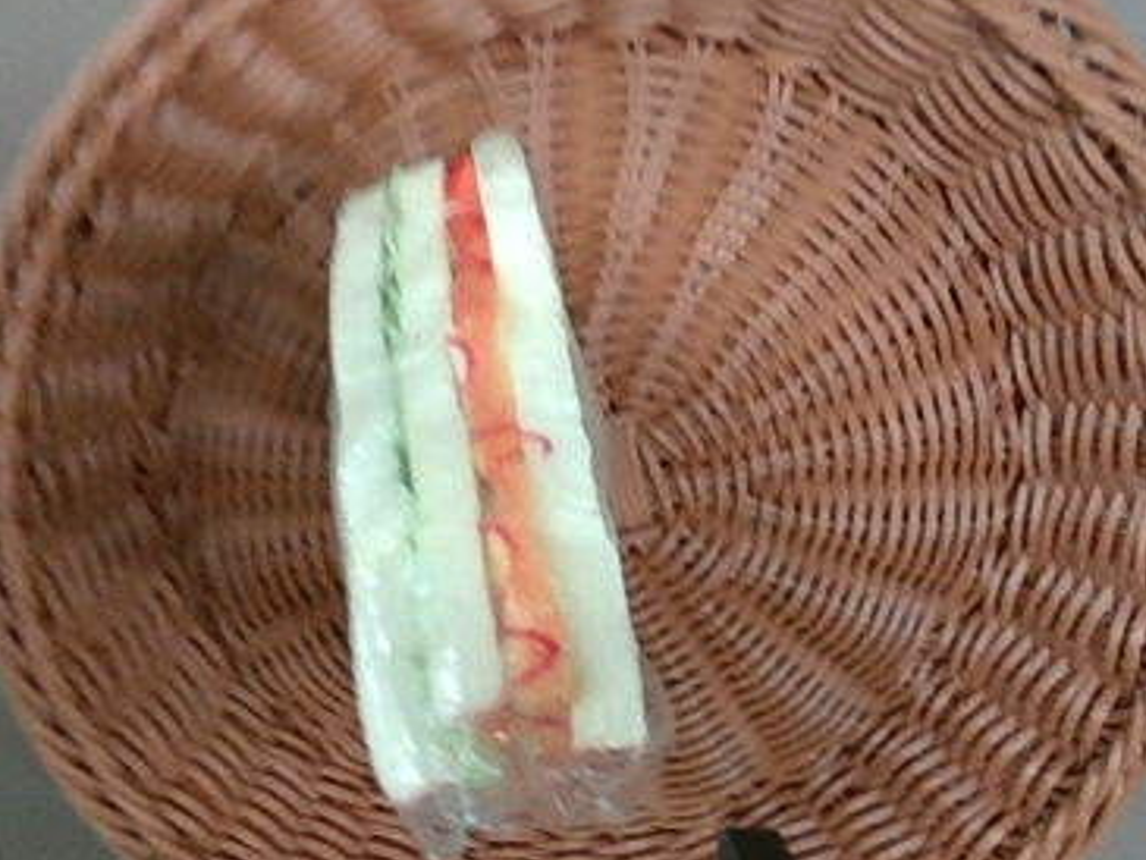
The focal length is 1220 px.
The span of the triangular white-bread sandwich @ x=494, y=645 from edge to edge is 5.0 cm.
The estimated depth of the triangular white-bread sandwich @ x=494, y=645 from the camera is 21.3 cm.
